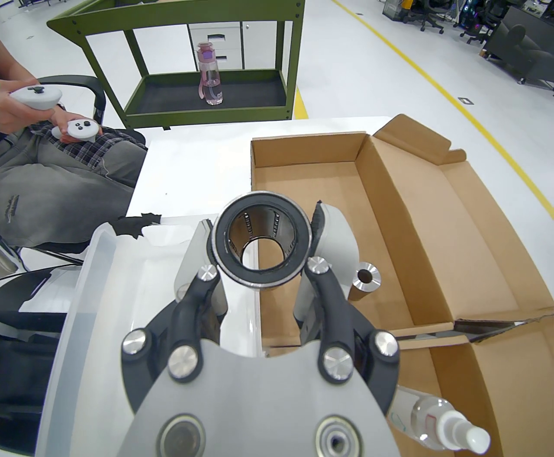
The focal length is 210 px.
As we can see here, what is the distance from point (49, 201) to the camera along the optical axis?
0.424 m

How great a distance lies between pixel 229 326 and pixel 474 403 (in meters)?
0.286

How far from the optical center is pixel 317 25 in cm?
261.6

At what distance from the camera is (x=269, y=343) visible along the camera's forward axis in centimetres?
20.4

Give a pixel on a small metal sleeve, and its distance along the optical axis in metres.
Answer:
(365, 282), 0.259 metres

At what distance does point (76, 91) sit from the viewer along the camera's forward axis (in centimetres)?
178.3

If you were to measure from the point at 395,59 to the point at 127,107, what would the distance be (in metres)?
2.621

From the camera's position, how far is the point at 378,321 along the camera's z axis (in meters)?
0.267

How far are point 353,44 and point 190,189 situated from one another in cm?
292.9

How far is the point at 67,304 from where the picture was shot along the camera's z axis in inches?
19.94

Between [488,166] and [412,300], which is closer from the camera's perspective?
[412,300]

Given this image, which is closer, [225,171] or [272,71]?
[225,171]

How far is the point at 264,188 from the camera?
0.389 m

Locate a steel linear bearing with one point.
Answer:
(262, 242)

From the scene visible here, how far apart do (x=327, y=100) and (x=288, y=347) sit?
1.789 metres

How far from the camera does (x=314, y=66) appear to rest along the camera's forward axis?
1904mm

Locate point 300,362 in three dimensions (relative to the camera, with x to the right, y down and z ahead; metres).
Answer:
(0.009, 0.041, 0.058)

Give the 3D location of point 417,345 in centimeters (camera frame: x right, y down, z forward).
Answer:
(14.8, 12.7, 19.6)

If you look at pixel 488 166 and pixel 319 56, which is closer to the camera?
pixel 488 166
